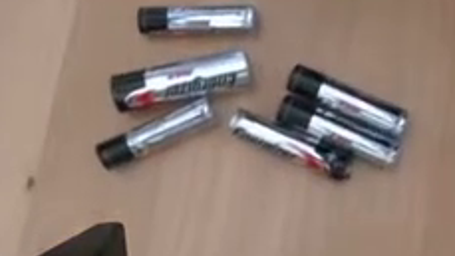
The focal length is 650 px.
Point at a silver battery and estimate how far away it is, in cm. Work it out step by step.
Pixel: (126, 147)
Endpoints: (99, 159), (210, 110)
Span in pixels = sqrt((210 - 99)**2 + (159 - 110)**2) = 121 px
Actual span ~ 4.3 cm
Depth = focal length * actual span / span in pixels = 650 * 4.3 / 121 = 23.1 cm
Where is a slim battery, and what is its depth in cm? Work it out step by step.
Pixel: (372, 114)
Endpoints: (291, 74), (405, 130)
Span in pixels = sqrt((405 - 291)**2 + (130 - 74)**2) = 127 px
Actual span ~ 4.3 cm
Depth = focal length * actual span / span in pixels = 650 * 4.3 / 127 = 22.0 cm
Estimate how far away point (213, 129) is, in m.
0.23
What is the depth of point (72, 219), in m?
0.23
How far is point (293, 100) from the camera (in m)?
0.22
